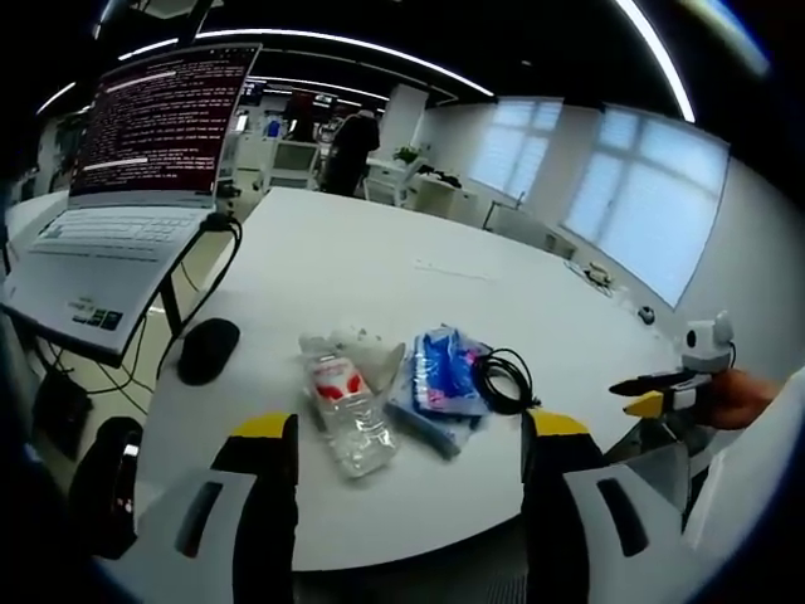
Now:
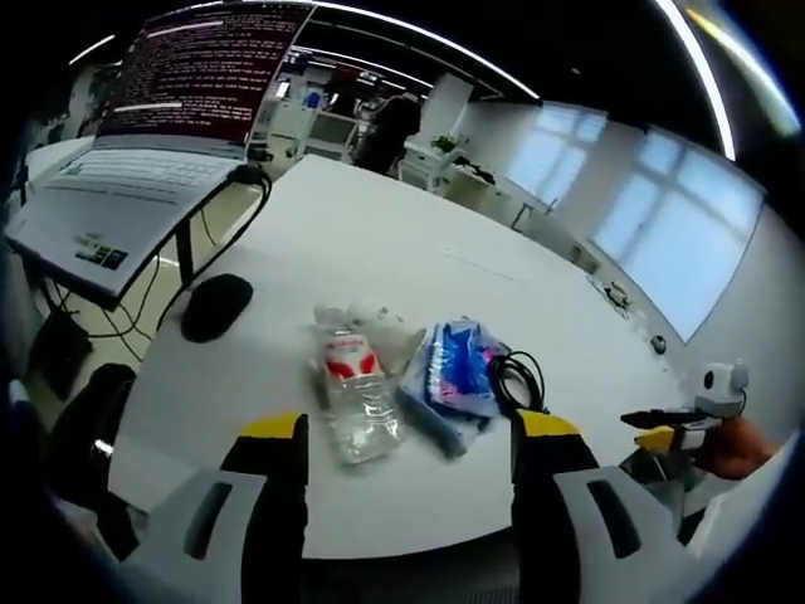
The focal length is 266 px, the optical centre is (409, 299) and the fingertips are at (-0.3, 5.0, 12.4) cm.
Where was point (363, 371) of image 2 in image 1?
[351, 391]
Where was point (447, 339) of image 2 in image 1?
[428, 348]
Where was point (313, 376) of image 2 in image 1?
[308, 403]
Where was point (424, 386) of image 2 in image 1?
[412, 396]
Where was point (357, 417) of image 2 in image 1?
[353, 433]
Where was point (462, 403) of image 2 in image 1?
[450, 406]
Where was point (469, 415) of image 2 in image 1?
[459, 417]
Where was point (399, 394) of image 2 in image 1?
[388, 407]
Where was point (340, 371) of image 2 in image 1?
[330, 394]
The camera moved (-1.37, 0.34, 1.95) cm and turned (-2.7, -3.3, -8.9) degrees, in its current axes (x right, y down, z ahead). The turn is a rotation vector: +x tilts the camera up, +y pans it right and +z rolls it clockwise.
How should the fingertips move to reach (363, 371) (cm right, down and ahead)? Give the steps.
Match in image 1: (351, 391)
Lens distortion: small
With the camera's turn undone = (351, 391) rotated by (2.7, 3.3, 8.9) degrees = (355, 368)
Disparity in x = 355 - 363 = -8 px, too small to triangulate
Estimated depth: about 22.5 cm
Right of the camera: about -4.1 cm
Down from the camera: about 6.3 cm
From the fingertips = (right, down, depth) - fingertips = (-4.1, 6.3, 22.5) - (-0.3, 5.0, 12.4) = (-3.8, 1.3, 10.1) cm
Is that point where the fingertips would close? no
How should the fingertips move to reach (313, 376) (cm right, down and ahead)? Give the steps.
Match in image 1: (308, 403)
Lens distortion: too large to triangulate
Estimated depth: about 25.7 cm
Right of the camera: about -10.0 cm
Down from the camera: about 8.1 cm
From the fingertips = (right, down, depth) - fingertips = (-10.0, 8.1, 25.7) - (-0.3, 5.0, 12.4) = (-9.7, 3.1, 13.3) cm
Is that point where the fingertips would close? no
